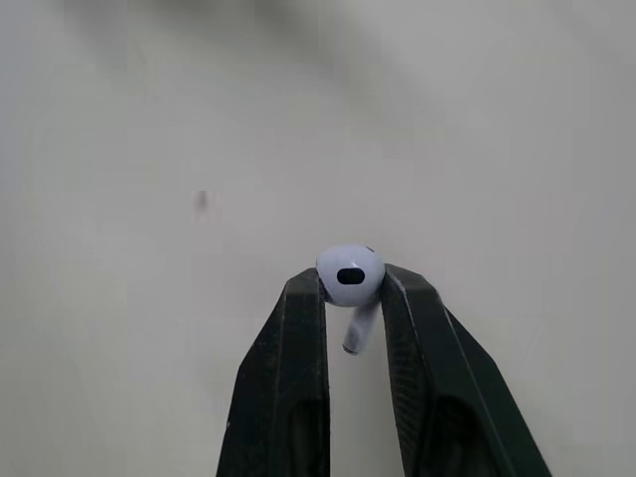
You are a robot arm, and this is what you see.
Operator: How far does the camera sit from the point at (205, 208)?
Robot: 17.4 cm
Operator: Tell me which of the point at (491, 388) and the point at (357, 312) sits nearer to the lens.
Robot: the point at (491, 388)
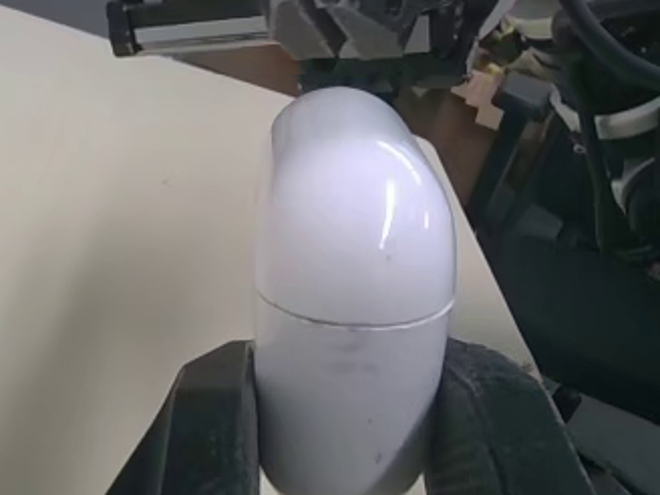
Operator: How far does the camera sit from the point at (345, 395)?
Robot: 7.7 cm
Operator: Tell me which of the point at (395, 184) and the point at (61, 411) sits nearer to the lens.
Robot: the point at (395, 184)
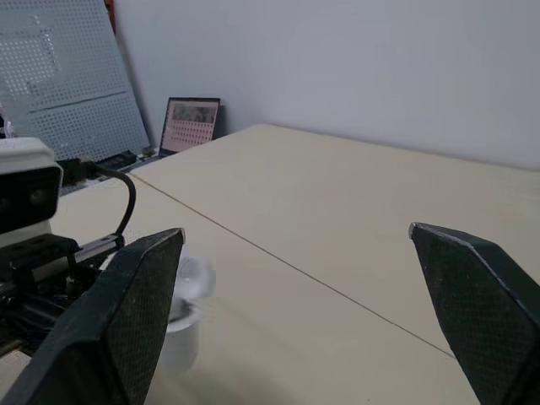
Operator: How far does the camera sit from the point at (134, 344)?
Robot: 6.7 cm
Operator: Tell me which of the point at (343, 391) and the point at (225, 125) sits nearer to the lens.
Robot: the point at (343, 391)
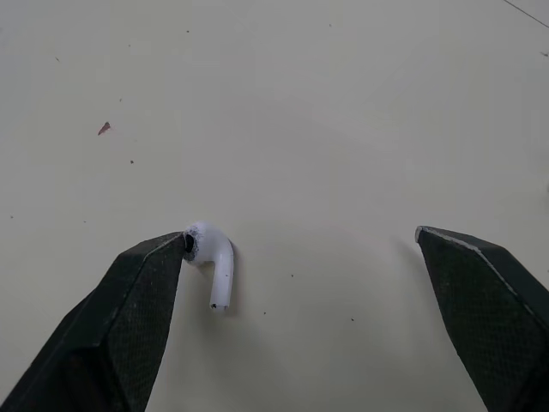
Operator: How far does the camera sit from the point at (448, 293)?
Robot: 8.4 cm
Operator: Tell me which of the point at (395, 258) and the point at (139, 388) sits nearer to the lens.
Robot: the point at (139, 388)
